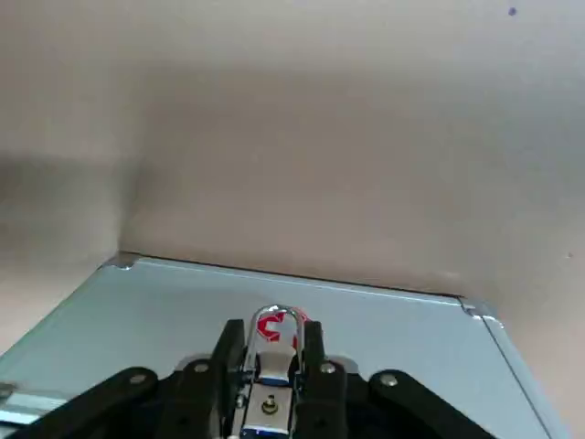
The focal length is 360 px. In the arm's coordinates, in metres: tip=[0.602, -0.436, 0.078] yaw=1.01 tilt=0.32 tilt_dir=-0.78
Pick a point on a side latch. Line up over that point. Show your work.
Side latch: at (272, 396)
Where the gripper would land: (275, 339)
Error right in the image ≈ 0.003 m
Error up in the image ≈ -0.004 m
Image right, in the arm's axes = (cos(yaw), sin(yaw)) = (cos(1.01), sin(1.01)) = (0.532, 0.847)
Image up, in the arm's axes = (-sin(yaw), cos(yaw)) = (-0.847, 0.532)
Move = error right · image right + error up · image up = 0.003 · (0.532, 0.847) + (-0.004) · (-0.847, 0.532) = (0.005, 0.000) m
Goal = tip + move = (0.602, -0.436) + (0.005, 0.000) = (0.607, -0.436) m
Length of the move = √(0.005² + 0.000²) = 0.005 m
Lined up before the move (within 0.02 m)? 0.005 < 0.02, so yes
